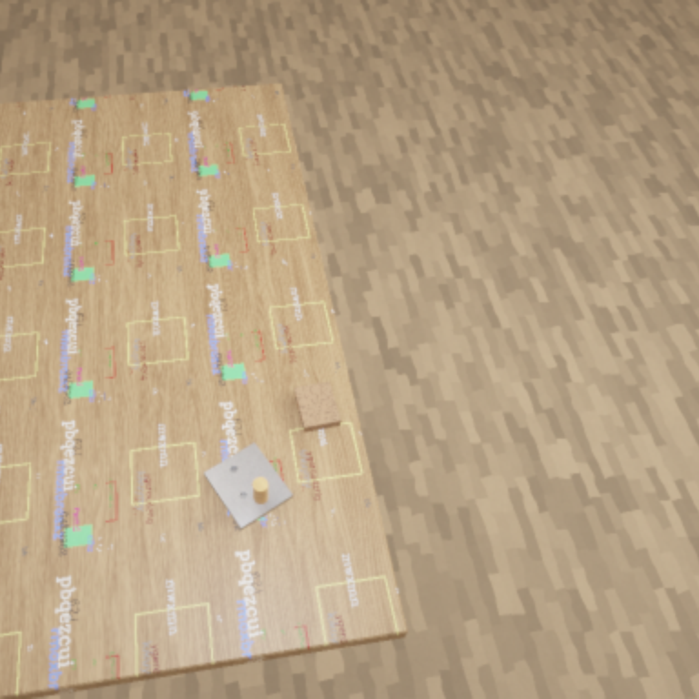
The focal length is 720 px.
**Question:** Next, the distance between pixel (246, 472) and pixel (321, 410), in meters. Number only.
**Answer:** 0.13

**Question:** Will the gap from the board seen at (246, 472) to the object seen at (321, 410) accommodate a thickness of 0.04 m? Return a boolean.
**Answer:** True

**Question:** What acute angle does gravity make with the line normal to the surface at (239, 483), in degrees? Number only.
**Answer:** 0

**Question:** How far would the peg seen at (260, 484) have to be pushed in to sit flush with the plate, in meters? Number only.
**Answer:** 0.04

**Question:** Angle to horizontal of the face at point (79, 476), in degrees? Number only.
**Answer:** 0

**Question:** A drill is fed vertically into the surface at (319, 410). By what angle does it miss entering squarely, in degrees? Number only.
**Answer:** 0

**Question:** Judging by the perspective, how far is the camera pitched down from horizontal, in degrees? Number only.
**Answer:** 55

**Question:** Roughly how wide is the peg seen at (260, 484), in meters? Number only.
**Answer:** 0.02

